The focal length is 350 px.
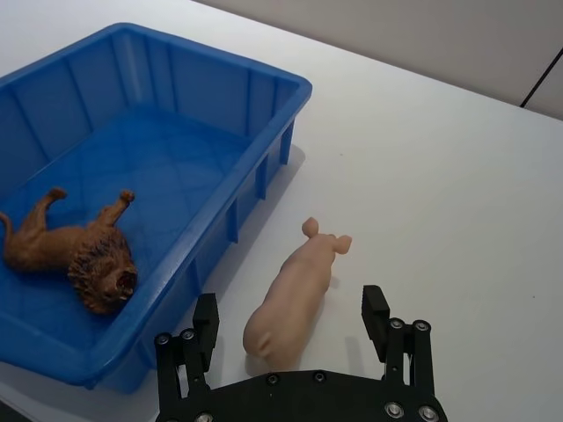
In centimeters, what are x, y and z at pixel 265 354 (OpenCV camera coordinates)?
(-0.7, 6.9, 16.7)

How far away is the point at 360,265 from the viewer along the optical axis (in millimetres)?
255

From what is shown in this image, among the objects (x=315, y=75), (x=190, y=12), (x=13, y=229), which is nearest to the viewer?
(x=13, y=229)

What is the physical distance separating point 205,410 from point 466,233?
260mm

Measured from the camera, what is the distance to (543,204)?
318 millimetres

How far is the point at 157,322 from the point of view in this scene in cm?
17.3

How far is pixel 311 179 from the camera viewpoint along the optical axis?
1.011 ft

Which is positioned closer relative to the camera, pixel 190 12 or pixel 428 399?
pixel 428 399

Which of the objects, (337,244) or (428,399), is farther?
(337,244)

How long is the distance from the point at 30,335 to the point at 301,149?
0.258 m

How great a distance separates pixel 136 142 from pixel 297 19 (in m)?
0.318

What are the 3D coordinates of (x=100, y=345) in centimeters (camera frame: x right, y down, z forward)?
(-6.7, 5.1, 13.0)

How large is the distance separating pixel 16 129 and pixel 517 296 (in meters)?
0.372

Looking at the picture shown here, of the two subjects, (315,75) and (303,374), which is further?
(315,75)

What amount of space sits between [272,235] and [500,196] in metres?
0.221

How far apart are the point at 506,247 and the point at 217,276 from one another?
9.15 inches

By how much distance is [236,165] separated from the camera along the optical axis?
0.200m

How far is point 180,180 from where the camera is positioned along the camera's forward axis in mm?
283

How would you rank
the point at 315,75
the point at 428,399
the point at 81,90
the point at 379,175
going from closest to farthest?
the point at 428,399
the point at 81,90
the point at 379,175
the point at 315,75

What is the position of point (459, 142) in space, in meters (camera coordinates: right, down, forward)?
(0.192, -0.073, 0.367)

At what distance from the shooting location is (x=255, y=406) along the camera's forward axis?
0.102 m

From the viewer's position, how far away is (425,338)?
14.5cm

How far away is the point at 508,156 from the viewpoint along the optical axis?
1.177 feet
